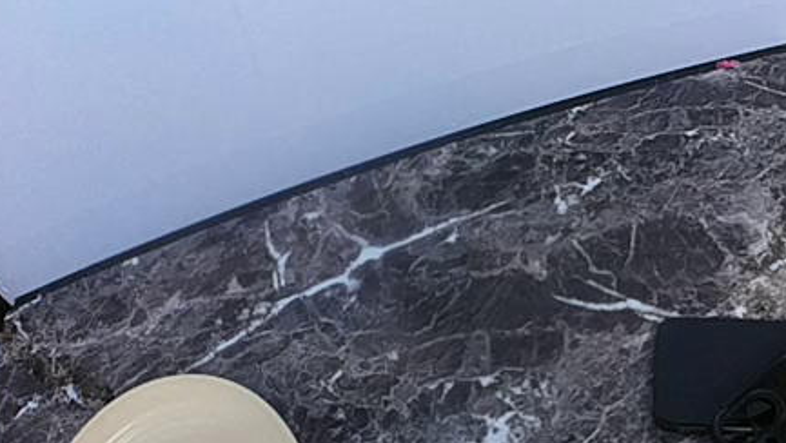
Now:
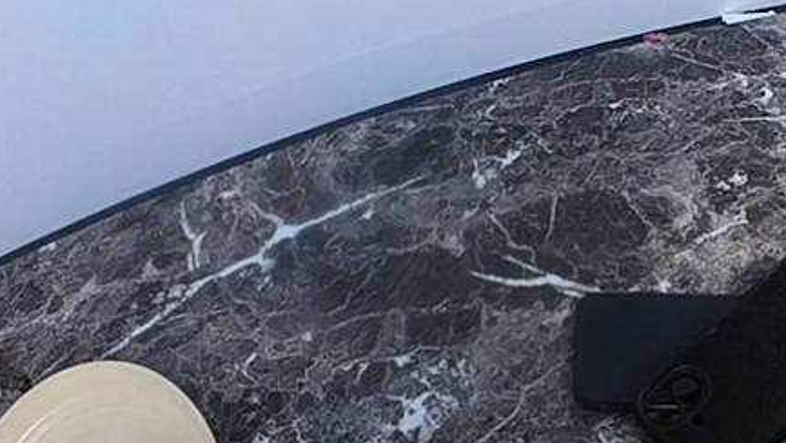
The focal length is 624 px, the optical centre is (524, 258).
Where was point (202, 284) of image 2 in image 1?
[287, 302]
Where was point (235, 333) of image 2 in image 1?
[320, 350]
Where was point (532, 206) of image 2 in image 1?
[613, 231]
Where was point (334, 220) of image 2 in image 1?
[419, 243]
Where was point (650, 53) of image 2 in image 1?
[724, 80]
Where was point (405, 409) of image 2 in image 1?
[489, 427]
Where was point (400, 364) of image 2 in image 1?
[484, 383]
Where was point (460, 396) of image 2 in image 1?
[542, 416]
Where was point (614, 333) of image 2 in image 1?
[692, 356]
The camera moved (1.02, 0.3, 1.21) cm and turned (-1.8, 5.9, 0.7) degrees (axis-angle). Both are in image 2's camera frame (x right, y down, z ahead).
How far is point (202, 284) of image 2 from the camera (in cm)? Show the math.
In image 1: (287, 302)
Lens distortion: too large to triangulate
Depth by eye ≈ 37.0 cm
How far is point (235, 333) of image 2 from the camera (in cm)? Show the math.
In image 1: (320, 350)
Lens distortion: too large to triangulate
Depth by eye ≈ 34.8 cm
